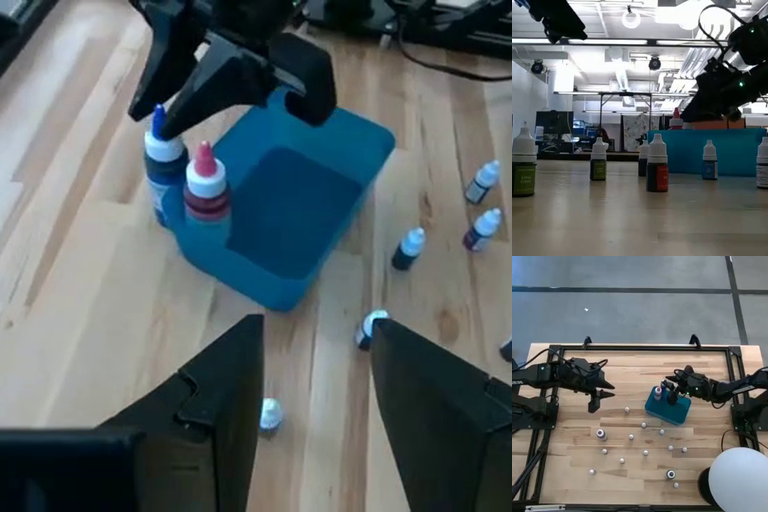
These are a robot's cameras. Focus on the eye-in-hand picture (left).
The forward offset of the blue-topped food coloring bottle seen at (163, 153) from the gripper's fingertips along the approach axis is 23.9 cm.
In this image, the red-topped bottle seen at (207, 183) sits on the gripper's left.
Aiming the tool tip at the blue-topped food coloring bottle seen at (163, 153) without moving forward requires 9.8 cm to the left and 1.5 cm up.
Seen from the camera, the red-topped bottle seen at (207, 183) lies at a depth of 31.4 cm.
